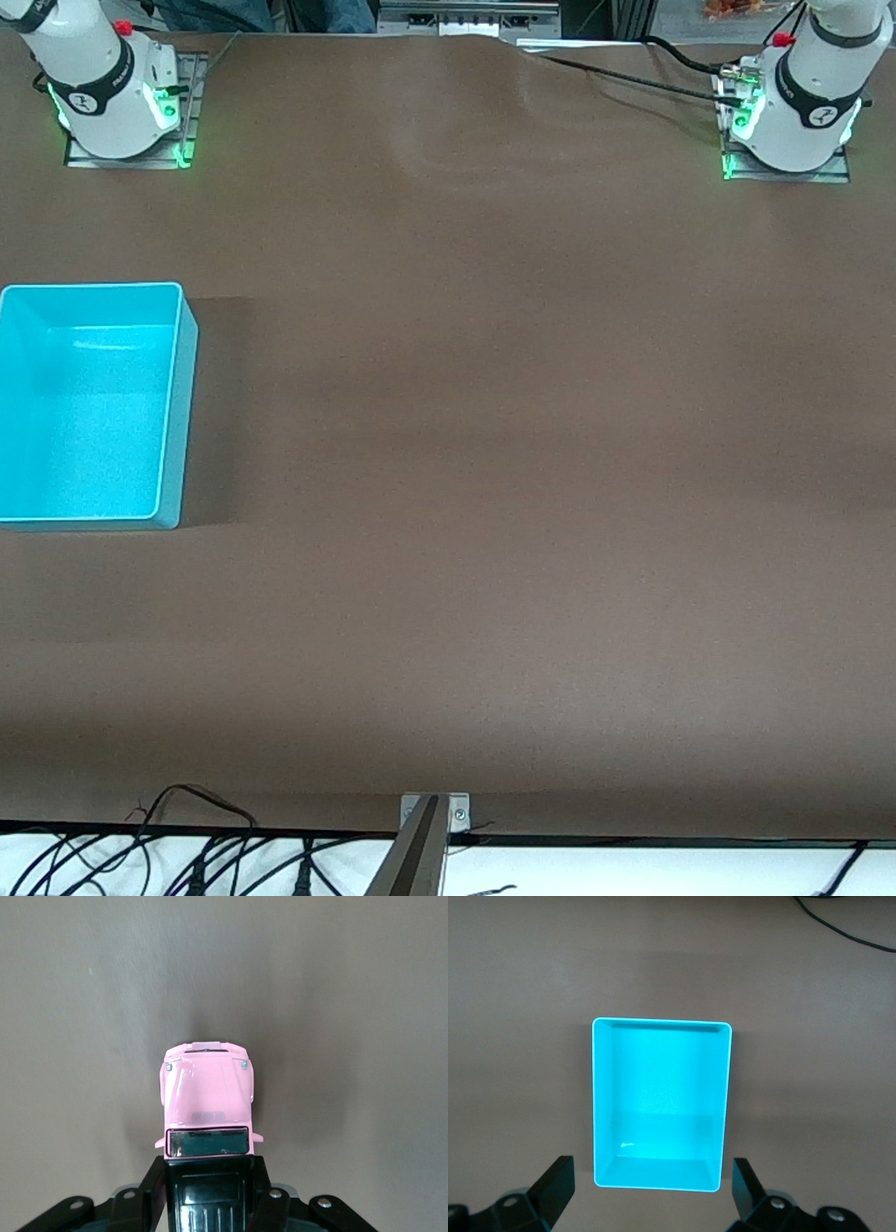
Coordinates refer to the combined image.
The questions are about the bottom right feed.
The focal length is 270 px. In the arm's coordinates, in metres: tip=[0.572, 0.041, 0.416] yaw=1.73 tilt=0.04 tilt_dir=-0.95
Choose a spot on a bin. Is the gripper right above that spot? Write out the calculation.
Bin: at (595, 1106)
Going straight down, the gripper lands at: (673, 1068)
Gap right in the picture ≈ -0.133 m
Gap up in the picture ≈ -0.052 m
Picture right, in the arm's axes = (cos(yaw), sin(yaw)) = (cos(1.73), sin(1.73)) = (-0.159, 0.987)
Picture up, in the arm's axes = (-sin(yaw), cos(yaw)) = (-0.987, -0.159)
Move = gap right × picture right + gap up × picture up = -0.133 × (-0.159, 0.987) + (-0.052) × (-0.987, -0.159) = (0.072, -0.123) m
New position = tip + move = (0.572, 0.041) + (0.072, -0.123) = (0.644, -0.082) m
Length of the move = √(0.072² + (-0.123)²) = 0.143 m
Lined up (within 0.02 m)? 0.143 ≥ 0.02, so no
